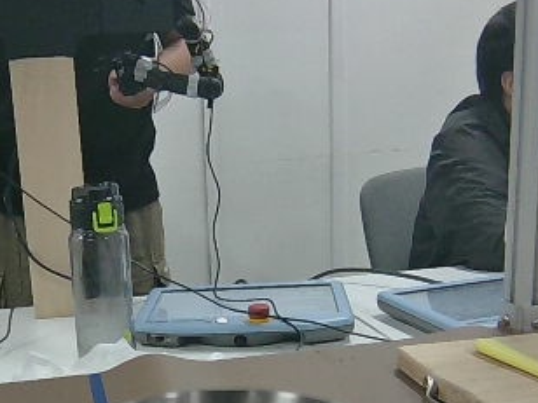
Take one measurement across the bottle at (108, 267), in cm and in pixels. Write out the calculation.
Physical size ≈ 6.6 cm
Edge pixels: (73, 271), (130, 266)
Size in the image = √((130 - 73)² + (271 - 266)²) = 57 px
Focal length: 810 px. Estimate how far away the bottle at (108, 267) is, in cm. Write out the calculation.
Depth = focal length · physical size / size in the image = 810 · 6.6 / 57 = 93.8 cm
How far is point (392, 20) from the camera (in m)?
2.608
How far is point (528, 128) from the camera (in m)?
0.666
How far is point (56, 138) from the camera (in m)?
1.229
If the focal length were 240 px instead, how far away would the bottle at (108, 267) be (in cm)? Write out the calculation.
Depth = focal length · physical size / size in the image = 240 · 6.6 / 57 = 27.8 cm
